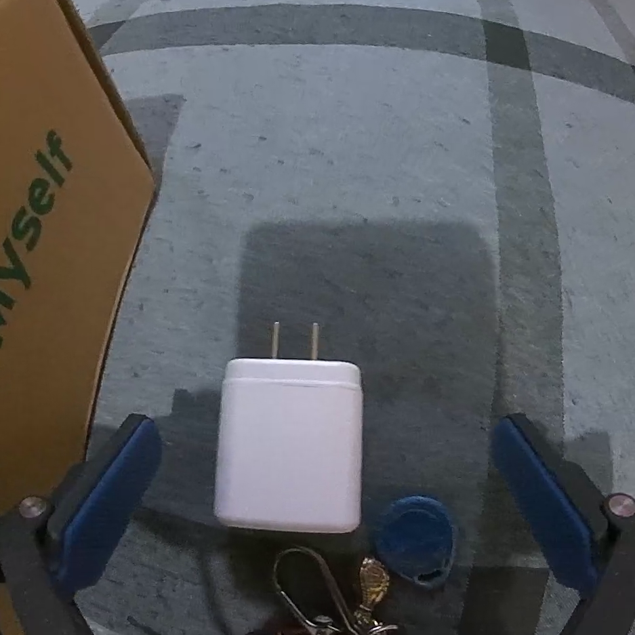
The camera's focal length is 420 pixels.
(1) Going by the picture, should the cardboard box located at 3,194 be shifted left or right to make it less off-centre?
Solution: right
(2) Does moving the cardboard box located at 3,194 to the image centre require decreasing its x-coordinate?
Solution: no
